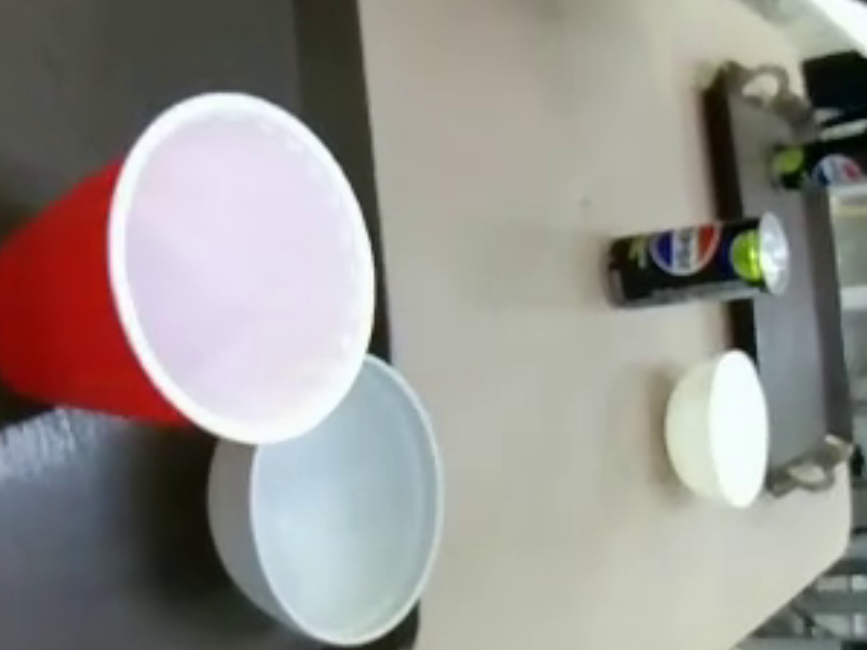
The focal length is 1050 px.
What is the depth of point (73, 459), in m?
0.379
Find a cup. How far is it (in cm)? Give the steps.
Pixel: (195, 288)
Edge pixels: (28, 225), (375, 295)
Size in pixels = √((375 − 28)² + (295 − 225)²) = 354 px
Physical size ≈ 11.2 cm
Distance = focal length × physical size ÷ size in pixels = 1050 × 11.2 ÷ 354 = 33.2 cm
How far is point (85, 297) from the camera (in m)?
0.274
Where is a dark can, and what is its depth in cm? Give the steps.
Pixel: (735, 259)
Edge pixels: (607, 276), (788, 252)
Size in pixels = √((788 − 607)² + (276 − 252)²) = 183 px
Physical size ≈ 12.4 cm
Distance = focal length × physical size ÷ size in pixels = 1050 × 12.4 ÷ 183 = 71.1 cm
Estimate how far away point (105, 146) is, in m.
0.398
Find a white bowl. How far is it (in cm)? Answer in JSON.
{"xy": [323, 515], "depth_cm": 44.2}
